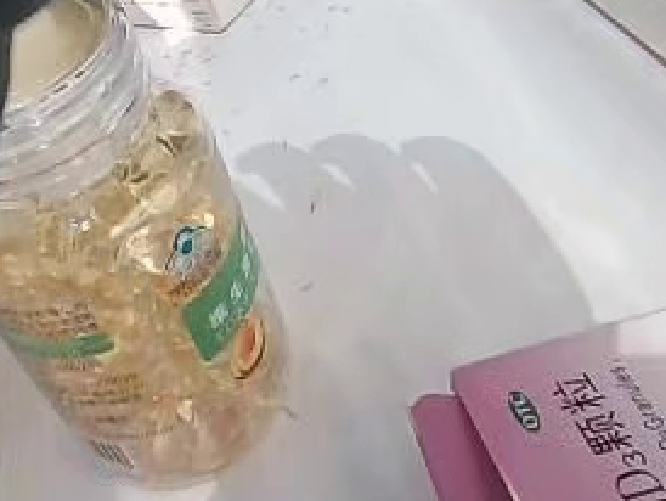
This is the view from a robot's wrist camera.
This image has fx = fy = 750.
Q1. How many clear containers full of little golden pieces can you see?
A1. Just one

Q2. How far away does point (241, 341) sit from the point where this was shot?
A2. 154 mm.

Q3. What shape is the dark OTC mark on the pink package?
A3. Oval

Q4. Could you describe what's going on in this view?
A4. A clear plastic container packed with shiny, golden, translucent pieces stands on the left of a white surface, with a green label on its side. A pink box printed with dark lettering lies in the lower right corner. Soft grey shadows stretch across the surface between them.

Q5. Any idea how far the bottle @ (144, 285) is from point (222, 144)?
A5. 120 mm.

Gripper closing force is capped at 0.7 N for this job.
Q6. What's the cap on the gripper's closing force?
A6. 0.7 N

